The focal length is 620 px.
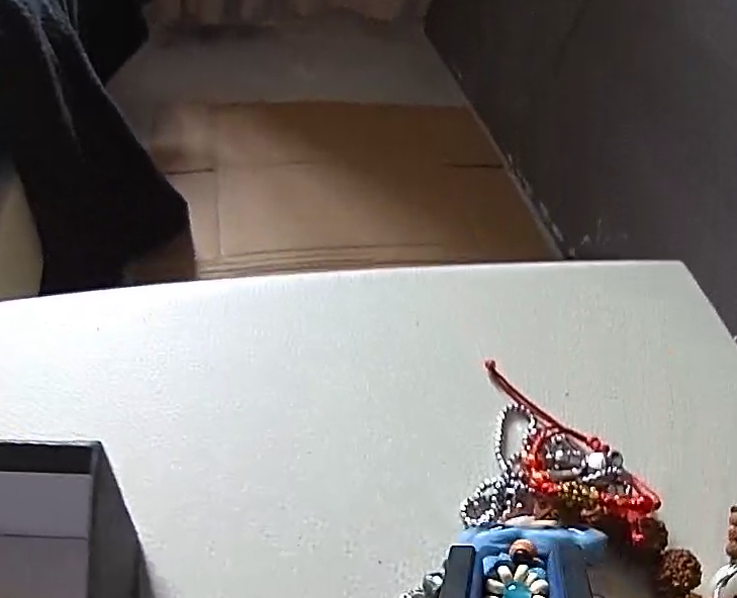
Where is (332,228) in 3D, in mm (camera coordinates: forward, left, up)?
(967, 58, 109)

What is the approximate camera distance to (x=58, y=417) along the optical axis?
0.669 ft

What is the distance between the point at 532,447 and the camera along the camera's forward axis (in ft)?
0.699

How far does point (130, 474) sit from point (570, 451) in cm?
15.8

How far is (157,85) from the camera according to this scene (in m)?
1.221

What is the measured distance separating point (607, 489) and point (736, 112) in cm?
63.2

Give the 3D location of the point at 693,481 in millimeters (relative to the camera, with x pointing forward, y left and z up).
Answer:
(220, -131, -73)

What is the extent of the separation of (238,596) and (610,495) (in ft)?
0.416

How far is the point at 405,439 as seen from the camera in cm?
22.0

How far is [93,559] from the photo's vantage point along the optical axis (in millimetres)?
120

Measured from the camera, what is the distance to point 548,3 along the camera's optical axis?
102.0cm

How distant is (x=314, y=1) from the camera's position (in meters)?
1.419

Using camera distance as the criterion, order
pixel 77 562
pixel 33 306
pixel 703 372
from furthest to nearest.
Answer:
pixel 703 372 > pixel 33 306 > pixel 77 562

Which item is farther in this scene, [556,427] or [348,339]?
[348,339]

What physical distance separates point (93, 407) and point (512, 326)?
175 mm

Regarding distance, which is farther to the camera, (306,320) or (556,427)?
(306,320)

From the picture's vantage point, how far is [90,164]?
0.653 m

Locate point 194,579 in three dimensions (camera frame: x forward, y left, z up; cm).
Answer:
(17.3, 5.7, -8.2)

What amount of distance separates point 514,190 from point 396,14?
2.219 ft

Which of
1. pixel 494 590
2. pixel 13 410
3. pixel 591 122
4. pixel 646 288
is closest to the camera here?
pixel 494 590

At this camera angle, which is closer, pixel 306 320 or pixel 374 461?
pixel 374 461

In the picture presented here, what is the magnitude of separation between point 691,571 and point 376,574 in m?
0.110

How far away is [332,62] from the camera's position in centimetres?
136.9
